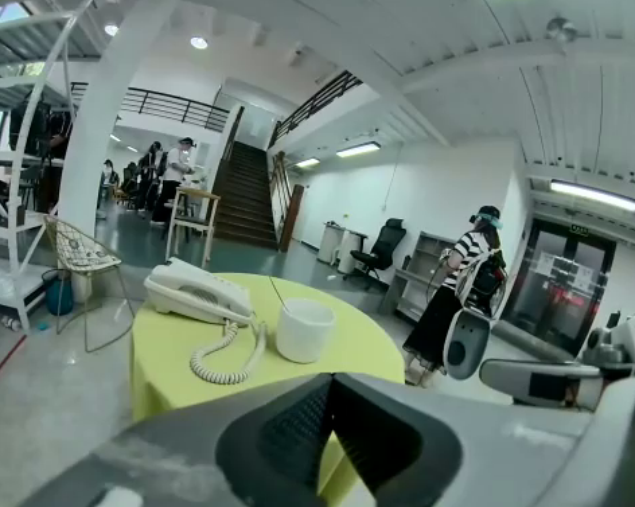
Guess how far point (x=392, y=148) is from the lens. Estimated at 3.27 m.
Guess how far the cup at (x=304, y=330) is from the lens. Estimated at 0.30 m.
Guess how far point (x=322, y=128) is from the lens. Estimated at 3.21 m.
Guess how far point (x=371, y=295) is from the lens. Estimated at 2.58 m.
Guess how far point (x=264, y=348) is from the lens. Estimated at 0.32 m.
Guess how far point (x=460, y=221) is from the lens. Estimated at 2.20 m.
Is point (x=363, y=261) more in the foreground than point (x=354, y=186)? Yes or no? yes
